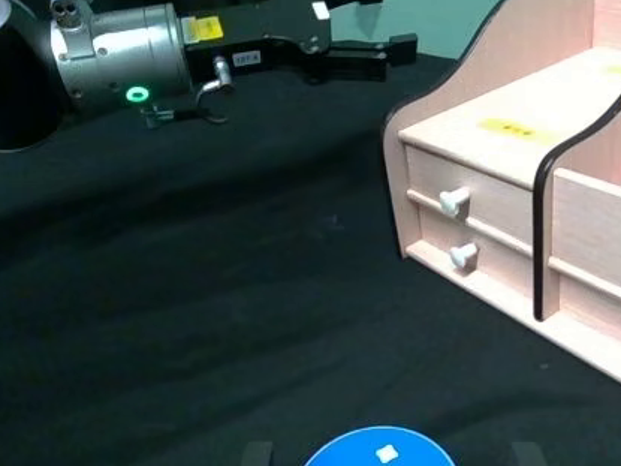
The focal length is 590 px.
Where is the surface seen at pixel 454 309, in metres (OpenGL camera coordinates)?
(0.081, -0.043, -0.324)

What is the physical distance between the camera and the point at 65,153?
2.302ft

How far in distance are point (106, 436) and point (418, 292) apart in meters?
0.185

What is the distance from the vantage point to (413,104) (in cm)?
33.9

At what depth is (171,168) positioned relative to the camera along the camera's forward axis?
0.597 meters

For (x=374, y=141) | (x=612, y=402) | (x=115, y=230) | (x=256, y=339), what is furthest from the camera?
(x=374, y=141)

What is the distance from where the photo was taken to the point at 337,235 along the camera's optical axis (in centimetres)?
42.0

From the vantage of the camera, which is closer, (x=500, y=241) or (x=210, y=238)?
(x=500, y=241)

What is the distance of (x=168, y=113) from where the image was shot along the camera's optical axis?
1.444 ft

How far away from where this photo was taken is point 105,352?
14.21 inches

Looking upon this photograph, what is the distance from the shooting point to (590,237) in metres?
0.245

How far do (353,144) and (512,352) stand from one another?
30.8cm

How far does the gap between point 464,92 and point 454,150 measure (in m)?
0.067

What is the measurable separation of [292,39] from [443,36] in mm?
400

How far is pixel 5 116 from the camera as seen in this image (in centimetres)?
38.4

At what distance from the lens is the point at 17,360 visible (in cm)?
37.5

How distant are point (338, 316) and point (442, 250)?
7.8 centimetres

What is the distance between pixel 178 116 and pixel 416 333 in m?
0.242

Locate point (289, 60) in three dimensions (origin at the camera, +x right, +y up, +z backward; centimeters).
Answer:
(-1.3, 11.1, -39.4)

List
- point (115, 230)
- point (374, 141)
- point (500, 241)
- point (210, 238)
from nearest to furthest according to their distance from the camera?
point (500, 241), point (210, 238), point (115, 230), point (374, 141)

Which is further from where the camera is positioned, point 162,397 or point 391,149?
point 391,149

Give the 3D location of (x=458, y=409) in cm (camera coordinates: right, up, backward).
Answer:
(6.9, -8.2, -26.3)

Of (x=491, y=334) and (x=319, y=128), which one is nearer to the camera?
(x=491, y=334)
